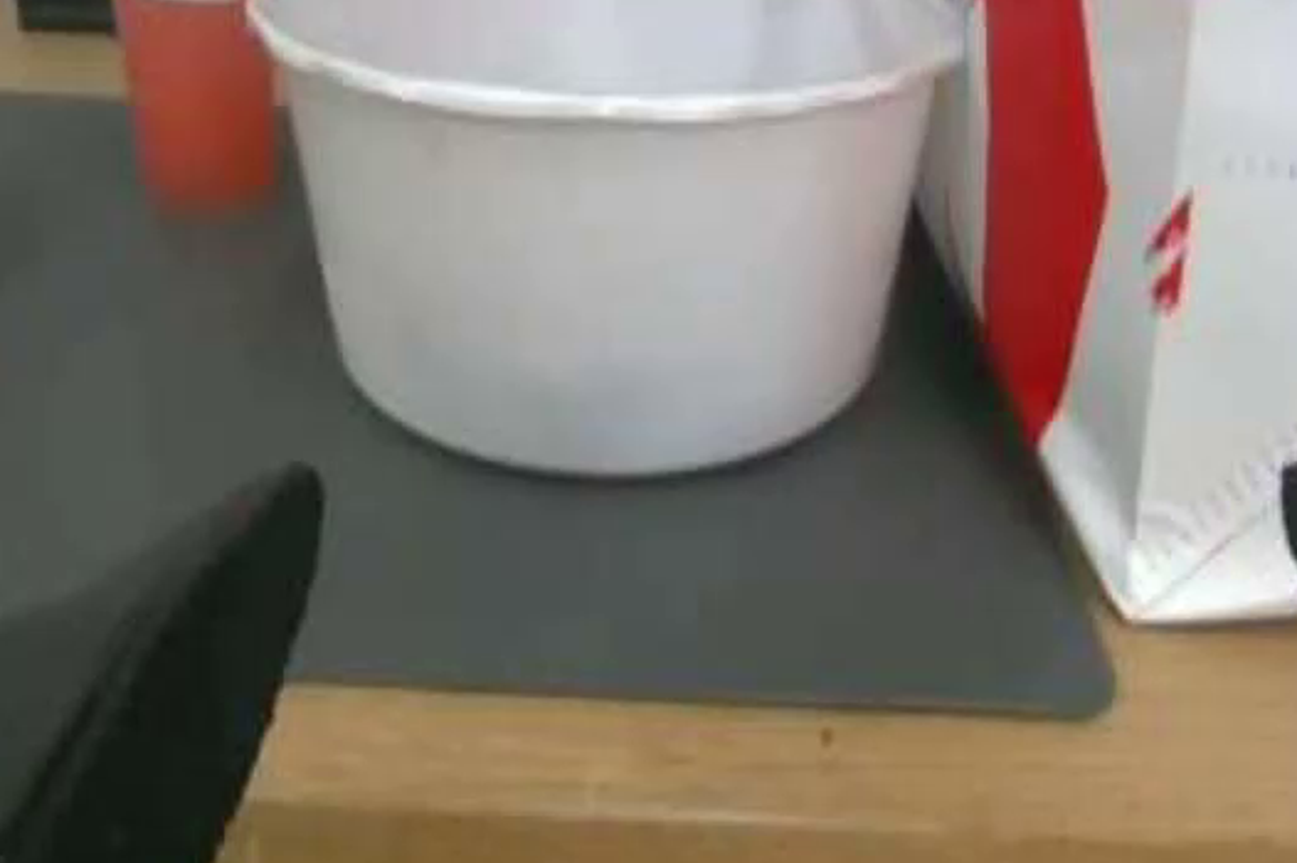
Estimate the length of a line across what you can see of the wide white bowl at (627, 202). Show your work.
Physical span: about 17.5 cm
Opposite edges: (311, 202), (906, 202)
Span in pixels = 906 - 311 = 595 px
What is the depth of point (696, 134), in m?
0.303
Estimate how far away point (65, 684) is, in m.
0.084
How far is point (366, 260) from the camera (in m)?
0.346
